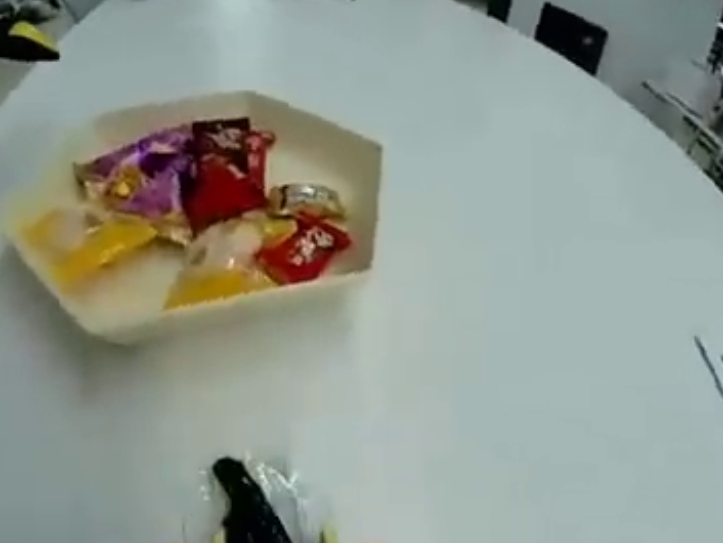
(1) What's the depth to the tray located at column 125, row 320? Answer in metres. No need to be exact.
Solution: 0.14 metres
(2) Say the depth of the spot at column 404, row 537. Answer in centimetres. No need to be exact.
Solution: 14 centimetres
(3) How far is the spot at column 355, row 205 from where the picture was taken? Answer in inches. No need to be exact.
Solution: 10 inches
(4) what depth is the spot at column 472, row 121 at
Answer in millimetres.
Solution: 422 millimetres
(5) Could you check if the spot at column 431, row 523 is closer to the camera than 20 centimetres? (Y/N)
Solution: Y
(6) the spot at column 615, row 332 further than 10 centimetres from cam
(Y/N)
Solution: Y
